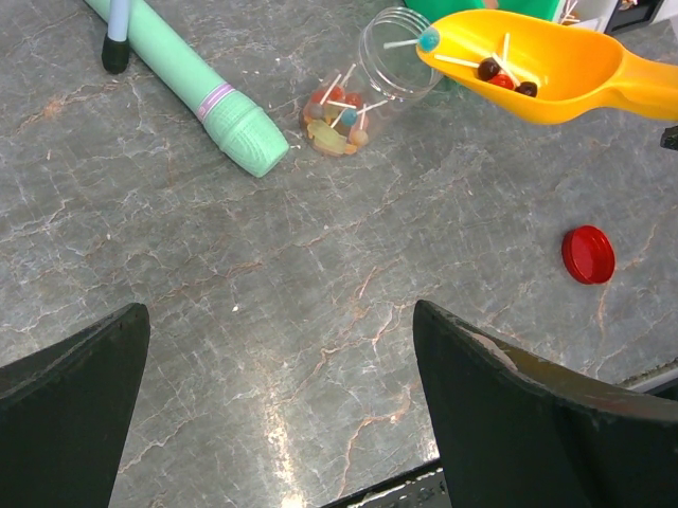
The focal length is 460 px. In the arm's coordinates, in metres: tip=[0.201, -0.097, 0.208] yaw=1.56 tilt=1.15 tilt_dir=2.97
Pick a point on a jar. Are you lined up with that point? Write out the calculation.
Jar: at (369, 89)
Where the gripper would land if it went straight down: (190, 343)
Offset right in the image: about 0.106 m
Offset up in the image: about 0.176 m
Image right, in the arm's axes = (cos(yaw), sin(yaw)) = (cos(1.56), sin(1.56)) = (0.011, 1.000)
Image up, in the arm's axes = (-sin(yaw), cos(yaw)) = (-1.000, 0.011)
Move = offset right * image right + offset up * image up = 0.106 * (0.011, 1.000) + 0.176 * (-1.000, 0.011) = (-0.175, 0.108) m
Target = tip + move = (0.201, -0.097) + (-0.175, 0.108) = (0.026, 0.011) m
Distance to move = sqrt((-0.175)^2 + 0.108^2) = 0.206 m
Lined up (within 0.02 m)? 0.206 >= 0.02, so no
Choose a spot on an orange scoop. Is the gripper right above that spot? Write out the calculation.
Orange scoop: at (587, 74)
Where the gripper would land if it went straight down: (190, 343)
Offset right in the image: about 0.199 m
Offset up in the image: about 0.149 m
Image right, in the arm's axes = (cos(yaw), sin(yaw)) = (cos(1.56), sin(1.56)) = (0.011, 1.000)
Image up, in the arm's axes = (-sin(yaw), cos(yaw)) = (-1.000, 0.011)
Move = offset right * image right + offset up * image up = 0.199 * (0.011, 1.000) + 0.149 * (-1.000, 0.011) = (-0.147, 0.201) m
Target = tip + move = (0.201, -0.097) + (-0.147, 0.201) = (0.054, 0.104) m
Distance to move = sqrt((-0.147)^2 + 0.201^2) = 0.249 m
Lined up (within 0.02 m)? 0.249 >= 0.02, so no
